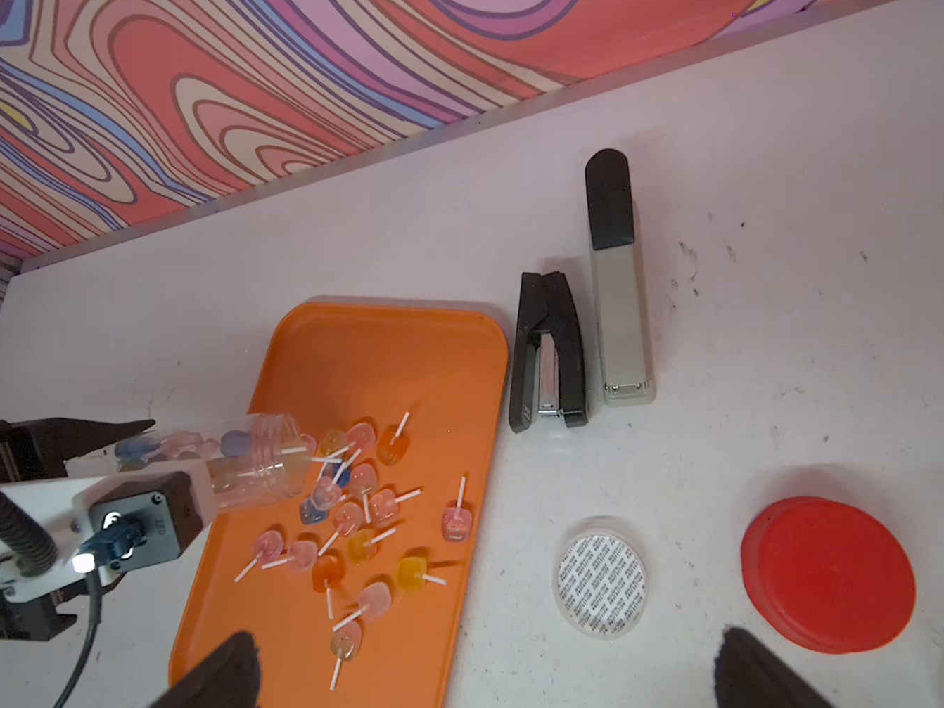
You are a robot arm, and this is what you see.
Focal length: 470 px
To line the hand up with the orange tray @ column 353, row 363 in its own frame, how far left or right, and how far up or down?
11.8 centimeters left; 7.0 centimeters down
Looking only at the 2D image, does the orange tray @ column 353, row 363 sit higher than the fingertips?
yes
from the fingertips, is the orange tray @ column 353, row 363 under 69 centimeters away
yes
